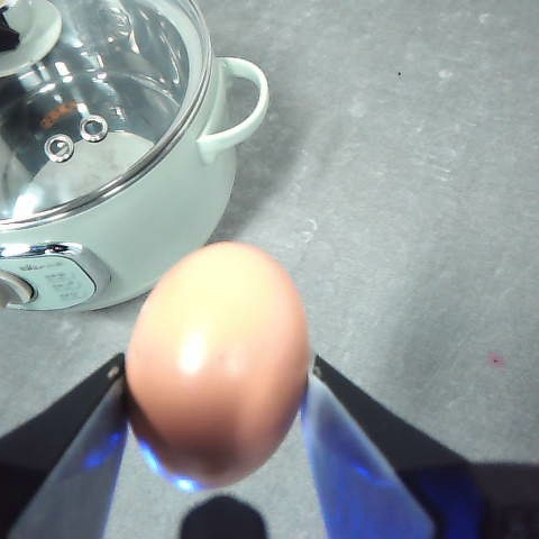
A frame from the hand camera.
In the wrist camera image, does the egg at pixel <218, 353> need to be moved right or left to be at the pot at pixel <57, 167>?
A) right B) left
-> B
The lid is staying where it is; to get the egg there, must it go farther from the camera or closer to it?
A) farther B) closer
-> A
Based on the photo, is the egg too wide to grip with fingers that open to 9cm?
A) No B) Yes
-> A
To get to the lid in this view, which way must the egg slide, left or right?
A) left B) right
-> A
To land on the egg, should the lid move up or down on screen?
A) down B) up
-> A
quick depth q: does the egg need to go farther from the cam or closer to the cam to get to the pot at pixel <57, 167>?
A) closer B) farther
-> B
